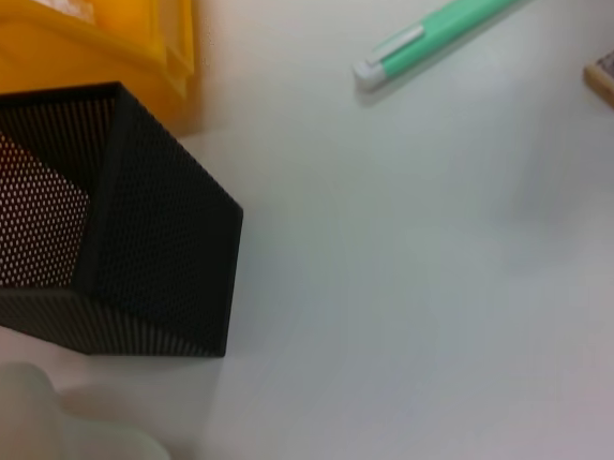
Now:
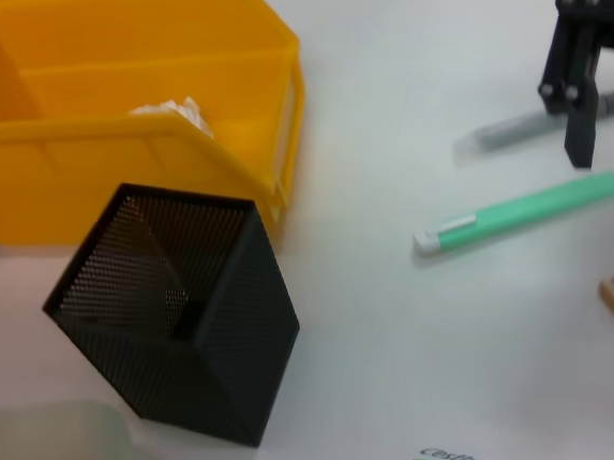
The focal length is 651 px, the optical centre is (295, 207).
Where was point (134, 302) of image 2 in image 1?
[31, 238]
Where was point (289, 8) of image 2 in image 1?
out of view
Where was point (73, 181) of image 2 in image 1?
out of view
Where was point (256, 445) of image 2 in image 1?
[221, 354]
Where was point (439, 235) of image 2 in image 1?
[383, 60]
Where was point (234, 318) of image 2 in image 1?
[135, 236]
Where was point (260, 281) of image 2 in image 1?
[164, 178]
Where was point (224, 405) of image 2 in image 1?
[162, 333]
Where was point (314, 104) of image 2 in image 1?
out of view
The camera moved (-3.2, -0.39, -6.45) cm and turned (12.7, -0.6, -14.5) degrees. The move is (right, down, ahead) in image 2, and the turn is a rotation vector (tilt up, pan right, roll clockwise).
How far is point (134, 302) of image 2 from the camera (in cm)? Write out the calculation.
In image 1: (31, 238)
Lens distortion: small
Without the rotation = (31, 238) rotated by (-12.7, 0.6, 14.5) degrees = (15, 316)
Disparity in x = 15 - 134 = -119 px
Pixels from centre = 15 - 295 = -280 px
Depth = (focal length * move right - pixels from centre * move ahead) / disparity = (651 * (-3.2) - (-280) * (-6.45)) / (-119) = (-2083.2 - 1806) / (-119) = -3889.2 / (-119) = 32.7 cm
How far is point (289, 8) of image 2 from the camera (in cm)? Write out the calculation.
In image 1: out of view, so can't triangulate
Depth ≈ 58.8 cm
